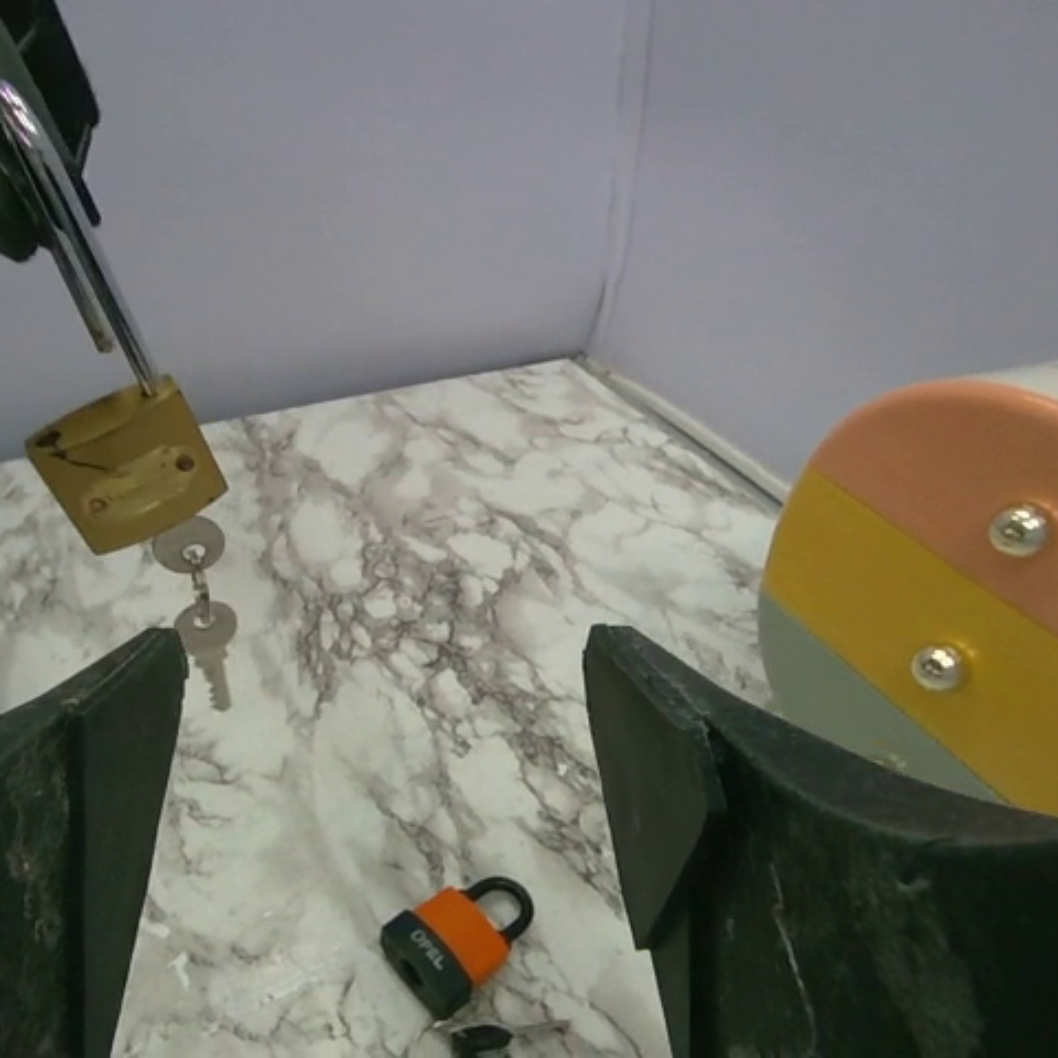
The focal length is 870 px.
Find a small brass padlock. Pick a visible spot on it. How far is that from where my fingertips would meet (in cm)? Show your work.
Where the fingertips would meet: at (385, 639), depth ≈ 14.9 cm
Small brass padlock: at (128, 468), depth ≈ 16.6 cm
Forward = object depth − fingertip depth = 16.6 − 14.9 = 1.7 cm
Right of the fingertips ≈ -5.0 cm
Down from the fingertips ≈ -3.1 cm
Total distance = √(forward² + right² + down²) = √(1.7² + (-5.0)² + (-3.1)²) = 6.1 cm
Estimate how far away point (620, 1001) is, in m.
0.39
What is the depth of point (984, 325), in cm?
56.2
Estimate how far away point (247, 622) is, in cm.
58.0
